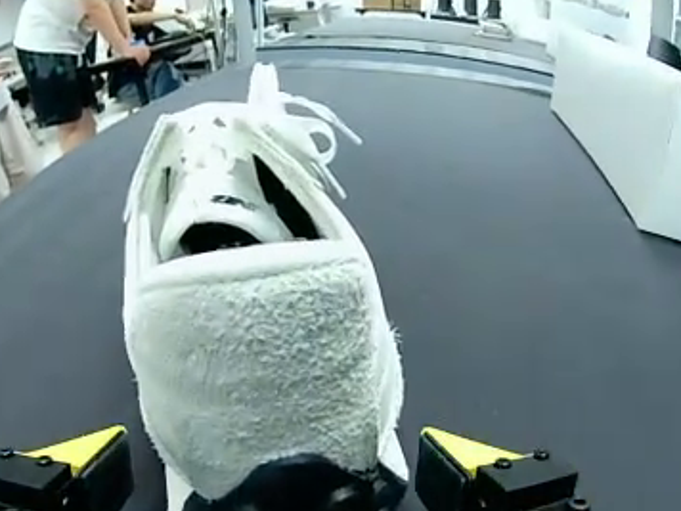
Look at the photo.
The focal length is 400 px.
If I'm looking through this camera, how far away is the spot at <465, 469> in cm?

The spot at <465, 469> sits 8cm from the camera.

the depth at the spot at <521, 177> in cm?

The camera sees the spot at <521, 177> at a depth of 36cm.

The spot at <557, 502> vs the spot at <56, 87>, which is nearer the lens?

The nearer to the camera, of the spot at <557, 502> and the spot at <56, 87>, is the spot at <557, 502>.

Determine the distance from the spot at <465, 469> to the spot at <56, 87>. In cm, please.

Between the spot at <465, 469> and the spot at <56, 87>, the distance is 198cm.

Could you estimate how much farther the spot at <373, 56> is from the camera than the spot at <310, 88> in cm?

The additional distance from the camera to the spot at <373, 56>, beyond the spot at <310, 88>, is 42cm.

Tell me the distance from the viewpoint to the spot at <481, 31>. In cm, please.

The scene depth at the spot at <481, 31> is 158cm.

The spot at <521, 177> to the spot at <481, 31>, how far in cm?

Taking depth into account, the spot at <521, 177> and the spot at <481, 31> are 164cm apart.

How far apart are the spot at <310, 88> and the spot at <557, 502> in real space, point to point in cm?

In the real scene, the spot at <310, 88> and the spot at <557, 502> are separated by 63cm, point to point.

